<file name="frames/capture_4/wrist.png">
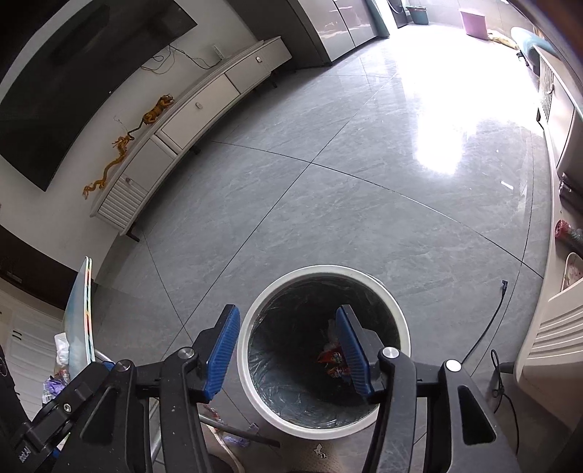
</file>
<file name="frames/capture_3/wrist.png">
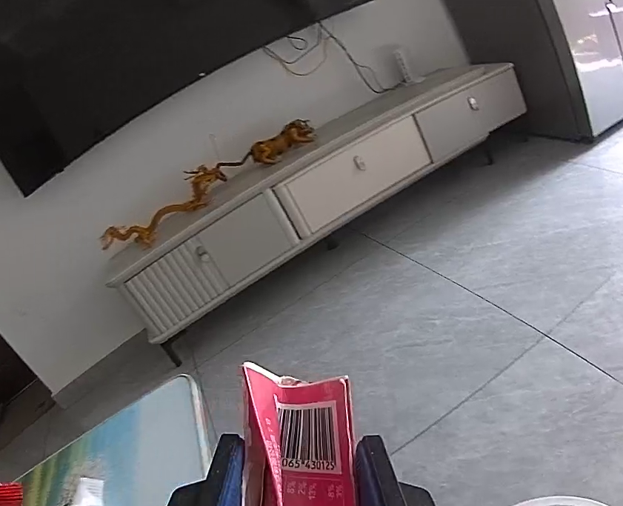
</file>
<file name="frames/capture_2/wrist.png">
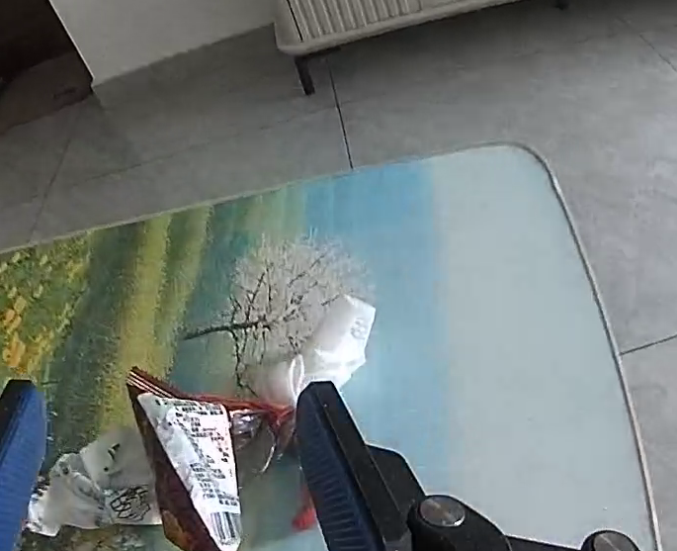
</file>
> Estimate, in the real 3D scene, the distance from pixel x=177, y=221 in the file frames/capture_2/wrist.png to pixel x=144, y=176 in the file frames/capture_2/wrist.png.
1013 millimeters
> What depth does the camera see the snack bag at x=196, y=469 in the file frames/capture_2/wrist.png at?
252 millimeters
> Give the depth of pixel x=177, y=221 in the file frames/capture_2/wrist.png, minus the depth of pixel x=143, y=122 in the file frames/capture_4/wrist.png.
-623 millimeters
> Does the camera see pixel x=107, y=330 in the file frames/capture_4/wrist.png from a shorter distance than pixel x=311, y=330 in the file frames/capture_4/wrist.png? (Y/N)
N
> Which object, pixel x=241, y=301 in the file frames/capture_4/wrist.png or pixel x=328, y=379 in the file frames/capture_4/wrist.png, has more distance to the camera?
Pixel x=241, y=301 in the file frames/capture_4/wrist.png
